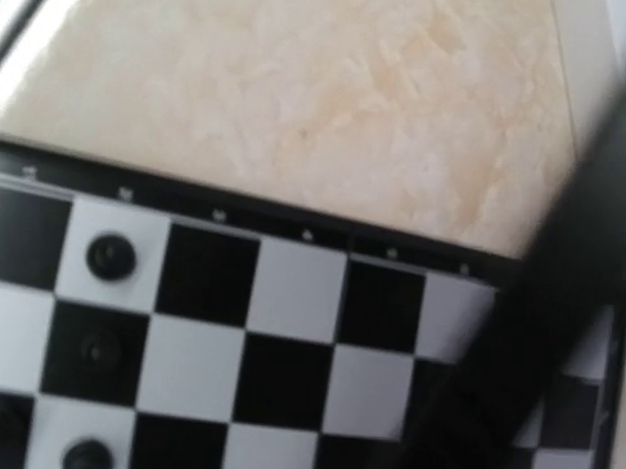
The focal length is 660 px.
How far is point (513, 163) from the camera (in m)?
0.287
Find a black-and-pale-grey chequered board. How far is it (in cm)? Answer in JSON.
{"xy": [283, 359], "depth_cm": 22.1}
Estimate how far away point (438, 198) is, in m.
0.270
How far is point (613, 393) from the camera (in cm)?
28.2
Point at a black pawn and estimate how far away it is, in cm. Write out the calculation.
Pixel: (112, 258)
Endpoints: (86, 257), (135, 257)
Span in the image = 135 - 86 = 49 px
Physical span ≈ 1.6 cm
Distance = focal length · physical span / span in the image = 660 · 1.6 / 49 = 21.6 cm
